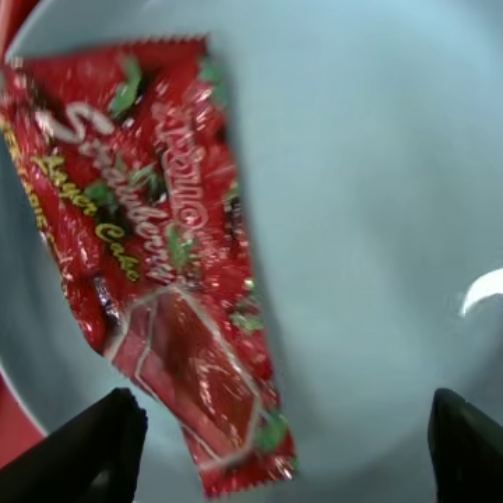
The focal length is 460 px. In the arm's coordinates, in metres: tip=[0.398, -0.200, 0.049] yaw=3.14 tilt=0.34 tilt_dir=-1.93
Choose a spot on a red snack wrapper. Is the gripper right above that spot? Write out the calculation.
Red snack wrapper: pixel (141, 266)
Spot straight below the gripper: (267, 347)
Offset right in the picture ≈ -0.035 m
Offset up in the picture ≈ 0.026 m
Picture right, in the arm's axes = (cos(yaw), sin(yaw)) = (cos(3.14), sin(3.14)) = (-1.000, 0.002)
Picture up, in the arm's axes = (-sin(yaw), cos(yaw)) = (-0.002, -1.000)
Move = offset right × picture right + offset up × picture up = -0.035 × (-1.000, 0.002) + 0.026 × (-0.002, -1.000) = (0.035, -0.026) m
New position = tip + move = (0.398, -0.200) + (0.035, -0.026) = (0.433, -0.226) m
Length of the move = √(0.035² + (-0.026)²) = 0.044 m
Lined up (within 0.02 m)? 0.044 ≥ 0.02, so no
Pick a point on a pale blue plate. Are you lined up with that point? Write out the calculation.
Pale blue plate: pixel (426, 182)
Spot straight below the gripper: (267, 347)
Offset right in the picture ≈ 0.050 m
Offset up in the picture ≈ 0.049 m
Picture right, in the arm's axes = (cos(yaw), sin(yaw)) = (cos(3.14), sin(3.14)) = (-1.000, 0.002)
Picture up, in the arm's axes = (-sin(yaw), cos(yaw)) = (-0.002, -1.000)
Move = offset right × picture right + offset up × picture up = 0.050 × (-1.000, 0.002) + 0.049 × (-0.002, -1.000) = (-0.050, -0.049) m
New position = tip + move = (0.398, -0.200) + (-0.050, -0.049) = (0.348, -0.249) m
Length of the move = √((-0.050)² + (-0.049)²) = 0.070 m
Lined up (within 0.02 m)? 0.070 ≥ 0.02, so no
